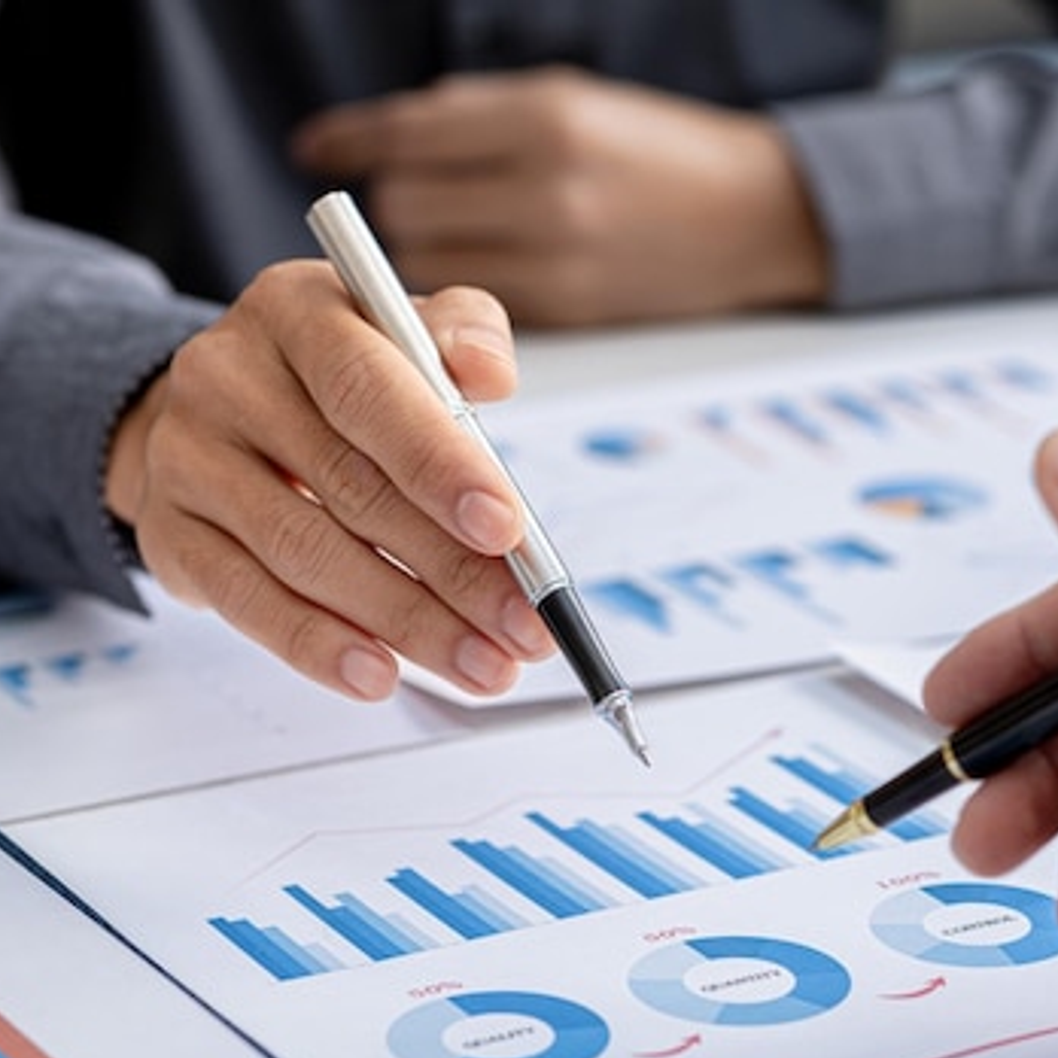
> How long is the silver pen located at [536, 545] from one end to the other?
12.9 centimetres
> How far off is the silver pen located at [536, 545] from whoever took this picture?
78.9 centimetres
